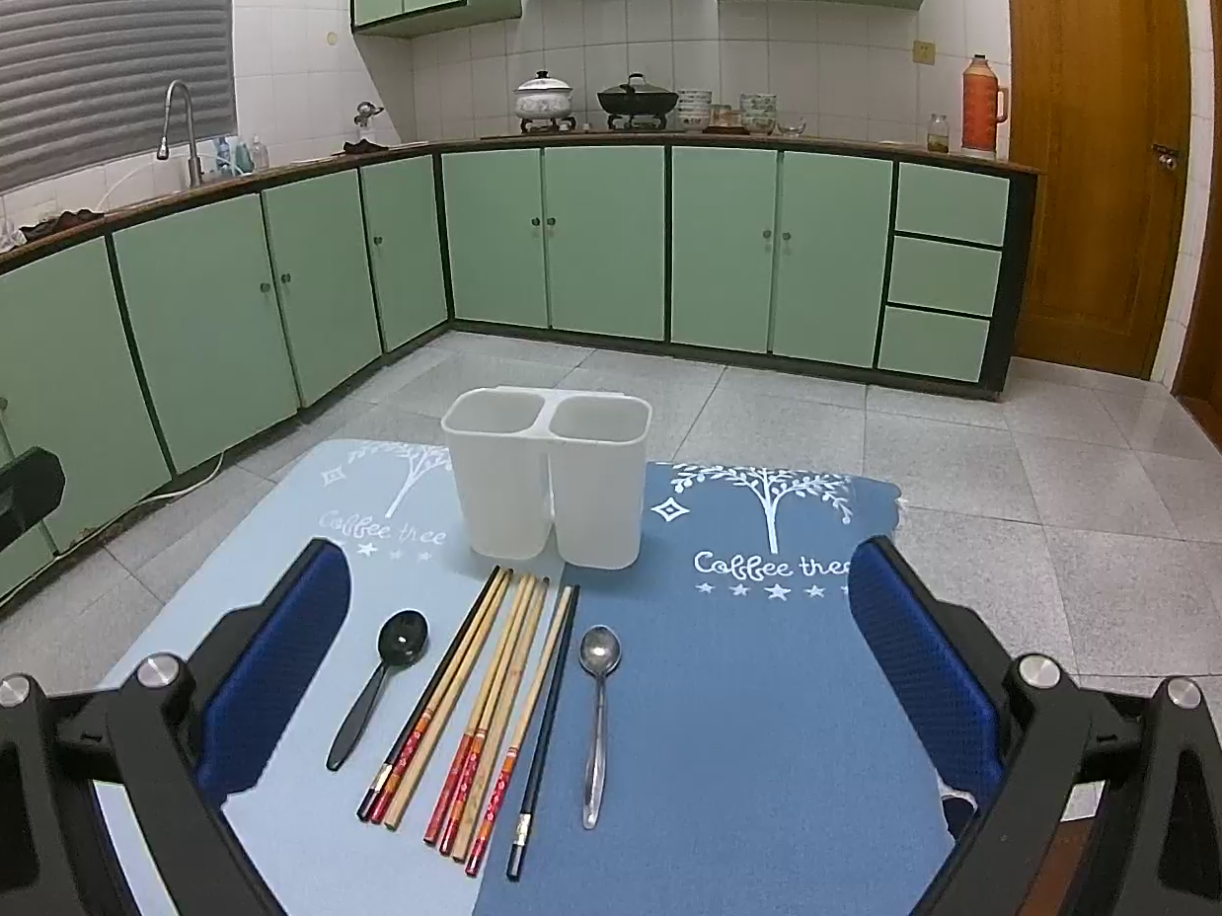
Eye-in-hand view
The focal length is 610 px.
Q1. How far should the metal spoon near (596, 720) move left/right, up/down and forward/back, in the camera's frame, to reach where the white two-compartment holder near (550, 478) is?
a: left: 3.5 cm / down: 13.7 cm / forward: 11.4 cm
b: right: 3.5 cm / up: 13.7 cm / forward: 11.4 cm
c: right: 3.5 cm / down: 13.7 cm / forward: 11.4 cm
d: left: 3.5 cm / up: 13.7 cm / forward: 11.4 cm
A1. d: left: 3.5 cm / up: 13.7 cm / forward: 11.4 cm

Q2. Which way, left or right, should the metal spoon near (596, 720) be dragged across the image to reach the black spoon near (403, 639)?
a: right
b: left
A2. b: left

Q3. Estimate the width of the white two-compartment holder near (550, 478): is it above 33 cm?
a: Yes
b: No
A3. b: No

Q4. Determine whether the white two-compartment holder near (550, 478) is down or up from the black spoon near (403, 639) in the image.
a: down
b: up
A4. b: up

